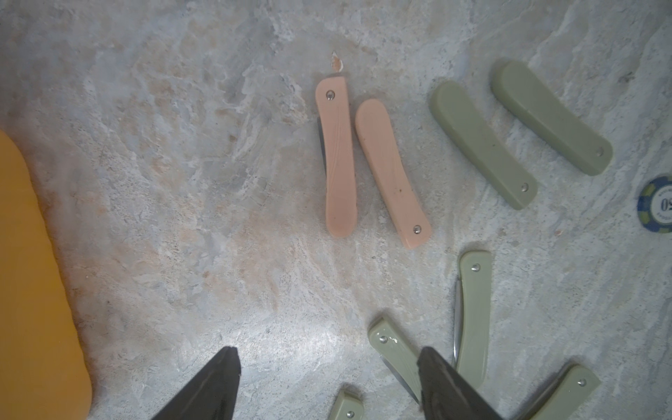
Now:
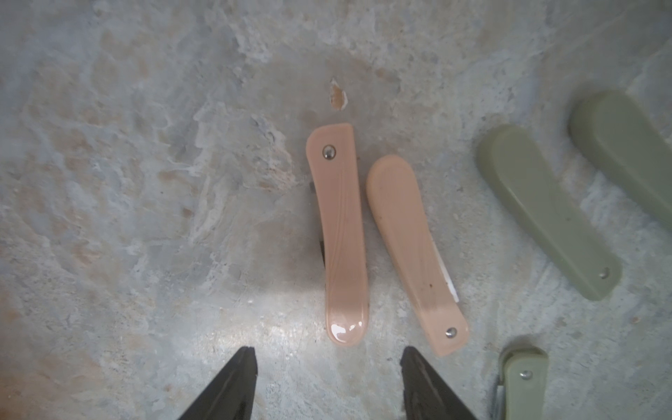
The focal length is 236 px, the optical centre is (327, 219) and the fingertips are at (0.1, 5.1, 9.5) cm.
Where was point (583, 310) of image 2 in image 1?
[517, 223]
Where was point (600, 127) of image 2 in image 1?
[507, 83]
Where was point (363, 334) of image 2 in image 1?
[353, 231]
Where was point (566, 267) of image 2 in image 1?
[498, 184]
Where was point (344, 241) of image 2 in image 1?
[340, 156]
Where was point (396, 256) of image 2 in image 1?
[375, 169]
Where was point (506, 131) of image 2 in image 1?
[446, 84]
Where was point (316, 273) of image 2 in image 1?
[320, 186]
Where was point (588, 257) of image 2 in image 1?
[512, 175]
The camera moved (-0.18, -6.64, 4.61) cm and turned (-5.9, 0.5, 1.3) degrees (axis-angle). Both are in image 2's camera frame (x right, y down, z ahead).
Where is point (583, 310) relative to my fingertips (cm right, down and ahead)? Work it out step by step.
Match in image 1: (517, 223)
Lens distortion: small
Without the rotation = (517, 223) rotated by (5.9, -0.5, -1.3) degrees = (514, 194)
Shift in y = 194 - 310 = -116 px
Pixels from centre = 194 - 219 = -25 px
Depth = (focal length * move down - pixels from centre * move ahead) / shift = (236 * (-6.64) - (-25) * 4.61) / (-116) = (-1567.04 - (-115.25)) / (-116) = -1451.79 / (-116) = 12.5 cm
Right of the camera ≈ 13.6 cm
Down from the camera ≈ 4.5 cm
From the fingertips = (right, down, depth) - fingertips = (13.6, 4.5, 12.5) - (0.1, 5.1, 9.5) = (13.5, -0.6, 3.0) cm
Between the fingers? no
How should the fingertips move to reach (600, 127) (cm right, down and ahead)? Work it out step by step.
Match in image 1: (507, 83)
Lens distortion: small
Without the rotation = (507, 83) rotated by (5.9, -0.5, -1.3) degrees = (513, 45)
Shift in x = 513 - 600 = -87 px
Pixels from centre = 513 - 327 = 186 px
Depth = (focal length * move right - pixels from centre * move ahead) / shift = (236 * (-0.18) - 186 * 4.61) / (-87) = (-42.48 - 857.46) / (-87) = -899.94 / (-87) = 10.3 cm
Right of the camera ≈ 12.0 cm
Down from the camera ≈ -3.8 cm
From the fingertips = (right, down, depth) - fingertips = (12.0, -3.8, 10.3) - (0.1, 5.1, 9.5) = (11.9, -8.9, 0.8) cm
Between the fingers? no
